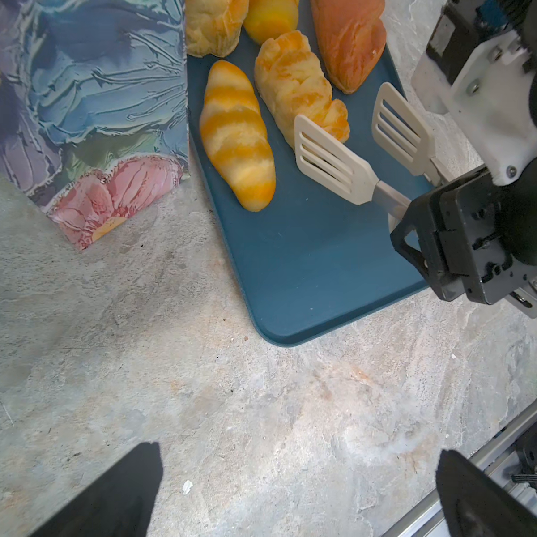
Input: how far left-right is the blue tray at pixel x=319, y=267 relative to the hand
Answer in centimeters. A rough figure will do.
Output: right 2
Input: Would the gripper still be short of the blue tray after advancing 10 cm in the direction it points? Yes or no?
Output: yes
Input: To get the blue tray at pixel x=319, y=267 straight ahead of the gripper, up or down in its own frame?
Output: down
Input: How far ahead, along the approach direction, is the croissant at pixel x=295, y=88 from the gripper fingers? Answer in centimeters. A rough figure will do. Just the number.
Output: 26
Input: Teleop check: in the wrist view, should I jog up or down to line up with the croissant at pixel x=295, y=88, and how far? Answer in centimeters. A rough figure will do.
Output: up 12
